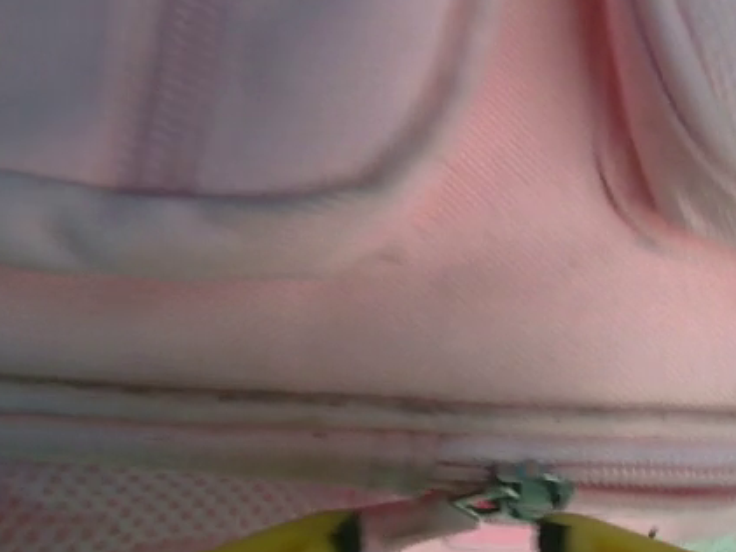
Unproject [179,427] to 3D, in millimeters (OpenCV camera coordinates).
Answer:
(-24, 20, 90)

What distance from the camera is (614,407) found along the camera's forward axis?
0.10m

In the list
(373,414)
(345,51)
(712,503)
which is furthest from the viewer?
(712,503)

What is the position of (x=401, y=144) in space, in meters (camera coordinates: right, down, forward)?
(0.004, -0.015, 0.077)

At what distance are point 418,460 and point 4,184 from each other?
6.2cm

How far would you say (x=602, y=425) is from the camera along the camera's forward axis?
10.3 centimetres

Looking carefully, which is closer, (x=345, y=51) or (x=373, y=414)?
(x=345, y=51)

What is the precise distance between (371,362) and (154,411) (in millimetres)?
29

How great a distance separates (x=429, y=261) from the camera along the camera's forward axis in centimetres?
9.2

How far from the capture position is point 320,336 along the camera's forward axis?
9.2 centimetres

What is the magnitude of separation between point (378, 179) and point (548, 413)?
4.8 cm

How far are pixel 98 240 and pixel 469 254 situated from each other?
1.81 inches

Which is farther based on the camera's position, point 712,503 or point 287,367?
point 712,503

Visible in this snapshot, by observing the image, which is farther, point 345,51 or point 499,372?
point 499,372

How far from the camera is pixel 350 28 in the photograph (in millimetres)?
75

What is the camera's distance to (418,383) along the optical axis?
97mm

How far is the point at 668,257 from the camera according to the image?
101 mm

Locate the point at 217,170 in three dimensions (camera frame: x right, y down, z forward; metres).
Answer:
(-0.016, -0.011, 0.075)

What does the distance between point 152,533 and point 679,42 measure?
0.323 feet

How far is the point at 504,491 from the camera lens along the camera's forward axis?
100 mm

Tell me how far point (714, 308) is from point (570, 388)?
2.8cm

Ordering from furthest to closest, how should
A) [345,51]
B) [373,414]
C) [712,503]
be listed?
1. [712,503]
2. [373,414]
3. [345,51]

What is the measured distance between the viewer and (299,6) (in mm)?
74
